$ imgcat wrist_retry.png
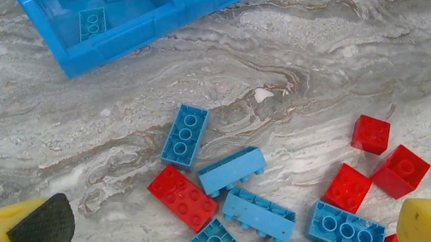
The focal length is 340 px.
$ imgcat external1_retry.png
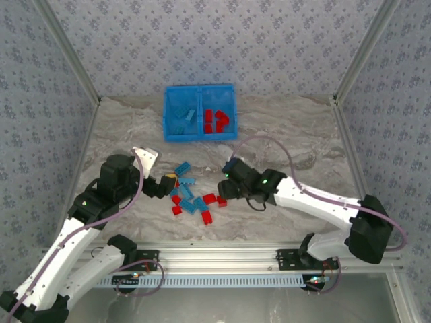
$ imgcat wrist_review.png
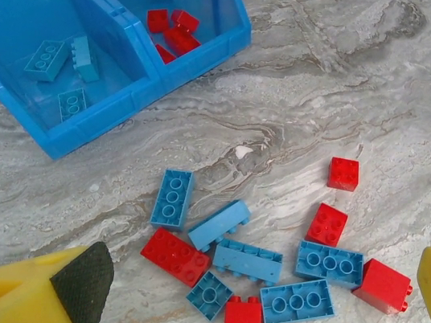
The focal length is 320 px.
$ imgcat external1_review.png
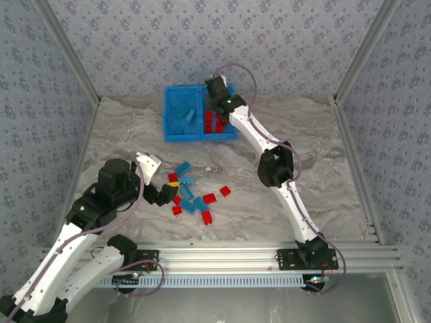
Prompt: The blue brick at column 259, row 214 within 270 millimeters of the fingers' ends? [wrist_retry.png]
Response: Yes.

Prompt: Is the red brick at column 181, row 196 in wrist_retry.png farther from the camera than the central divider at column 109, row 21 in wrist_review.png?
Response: No.

